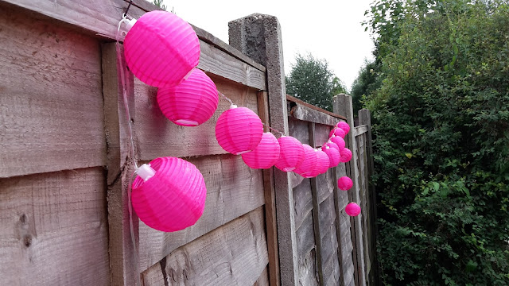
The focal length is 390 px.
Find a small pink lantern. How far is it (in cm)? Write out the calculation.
Pixel: (161, 48)
Edges: (137, 20), (184, 77)
Apparent size = sqrt((184 - 137)**2 + (77 - 20)**2) = 74 px
True size ~ 7.3 cm
Distance from the camera = focal length * true size / apparent size = 390 * 7.3 / 74 = 38.5 cm
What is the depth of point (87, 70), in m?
0.368
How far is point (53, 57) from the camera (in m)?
0.339
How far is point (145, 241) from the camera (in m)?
0.428
